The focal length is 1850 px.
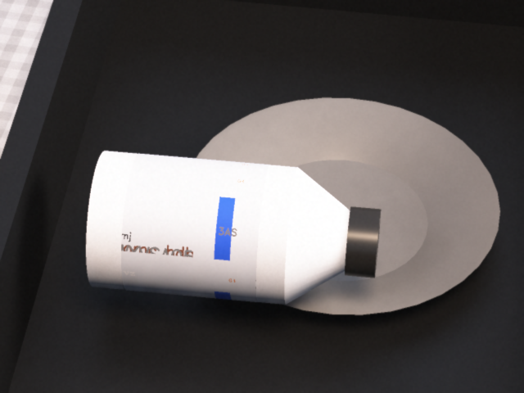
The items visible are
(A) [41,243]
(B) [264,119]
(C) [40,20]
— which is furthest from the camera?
(C) [40,20]

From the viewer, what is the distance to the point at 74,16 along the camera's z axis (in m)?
0.869

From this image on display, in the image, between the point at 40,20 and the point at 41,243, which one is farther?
the point at 40,20

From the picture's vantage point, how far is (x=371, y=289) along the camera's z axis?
82.8 centimetres

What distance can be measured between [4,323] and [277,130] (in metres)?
0.195

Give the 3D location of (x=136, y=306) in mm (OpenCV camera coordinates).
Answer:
(-57, 50, 832)

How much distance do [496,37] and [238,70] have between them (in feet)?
0.461

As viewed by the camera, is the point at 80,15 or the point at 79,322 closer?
the point at 79,322

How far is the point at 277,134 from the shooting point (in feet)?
2.959

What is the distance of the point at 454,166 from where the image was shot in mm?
886

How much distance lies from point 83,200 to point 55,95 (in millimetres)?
68

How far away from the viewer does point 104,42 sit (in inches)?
37.57

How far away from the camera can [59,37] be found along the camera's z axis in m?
0.857

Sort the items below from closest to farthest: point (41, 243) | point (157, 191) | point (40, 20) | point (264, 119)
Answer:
1. point (157, 191)
2. point (41, 243)
3. point (264, 119)
4. point (40, 20)

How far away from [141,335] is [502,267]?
17.1 centimetres

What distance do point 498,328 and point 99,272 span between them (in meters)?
0.181

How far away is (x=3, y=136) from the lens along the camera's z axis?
91.9 centimetres

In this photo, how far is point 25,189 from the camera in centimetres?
78.7

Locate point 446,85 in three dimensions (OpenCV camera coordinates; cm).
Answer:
(9.5, -5.7, 95.1)

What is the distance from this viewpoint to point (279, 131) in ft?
2.963

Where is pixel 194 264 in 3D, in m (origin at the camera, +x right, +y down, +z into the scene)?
(-0.028, 0.028, 0.778)

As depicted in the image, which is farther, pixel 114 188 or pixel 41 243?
pixel 41 243

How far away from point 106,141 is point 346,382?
0.193 m
